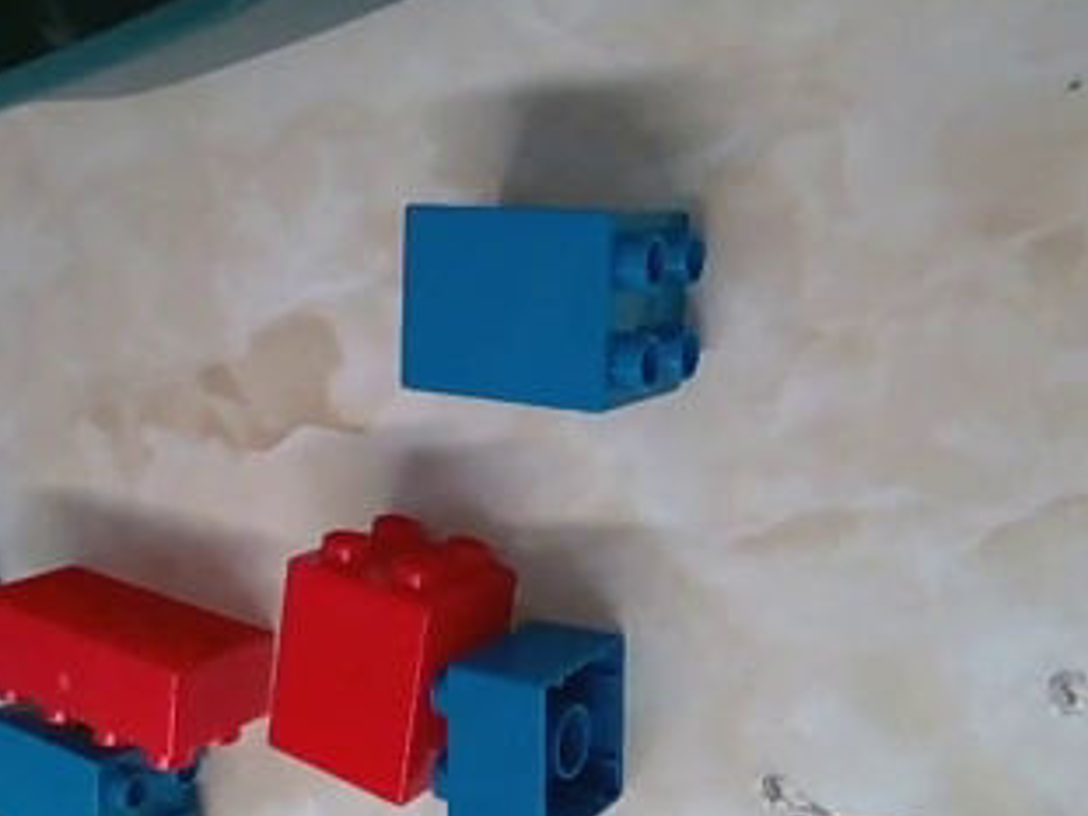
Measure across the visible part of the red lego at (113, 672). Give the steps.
Physical span ≈ 3.4 cm
Edge pixels: (94, 731), (140, 591)
Apparent span = √((140 - 94)² + (731 - 591)²) = 147 px
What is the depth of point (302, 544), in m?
0.294
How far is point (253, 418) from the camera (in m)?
0.298
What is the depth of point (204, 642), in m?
0.292
